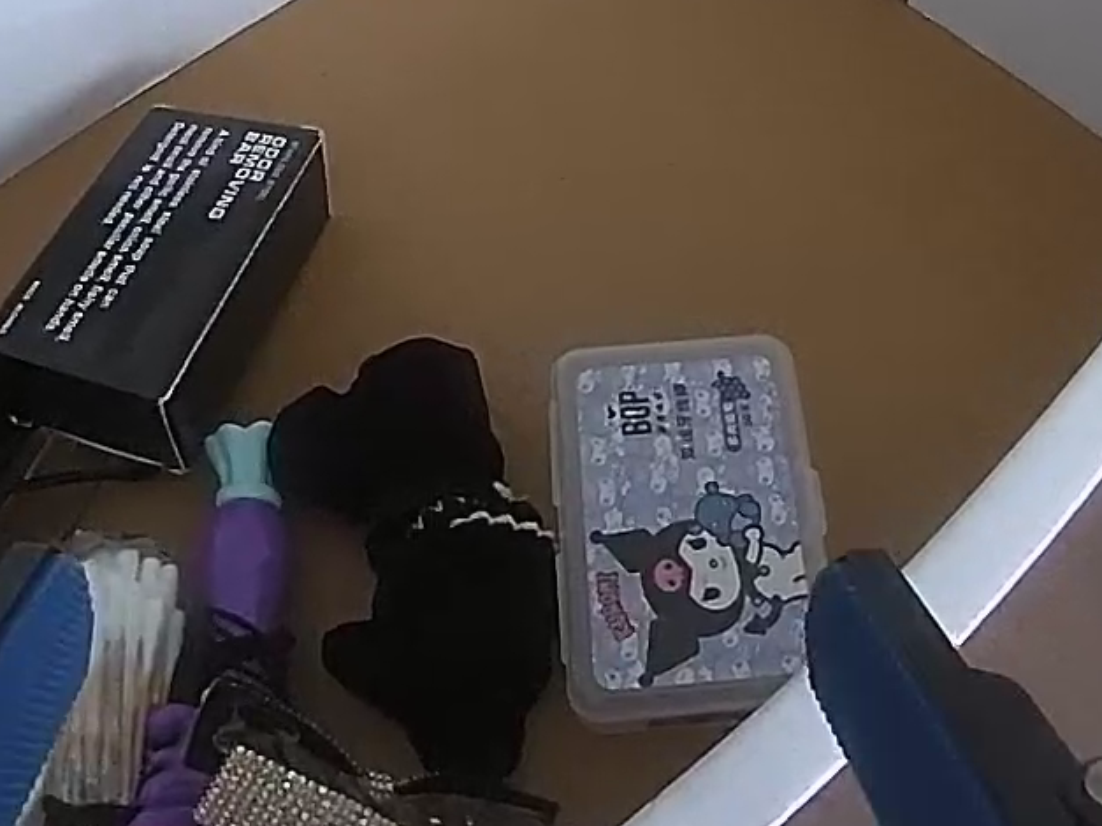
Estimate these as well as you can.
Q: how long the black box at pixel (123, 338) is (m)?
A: Around 0.103 m long.
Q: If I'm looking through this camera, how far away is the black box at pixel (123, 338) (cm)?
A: Depth: 27.5 cm.
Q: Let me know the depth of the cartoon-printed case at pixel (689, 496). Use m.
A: About 0.253 m from the camera.
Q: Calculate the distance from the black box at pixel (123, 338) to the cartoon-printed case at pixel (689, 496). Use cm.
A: Straight line: 15.0 cm.
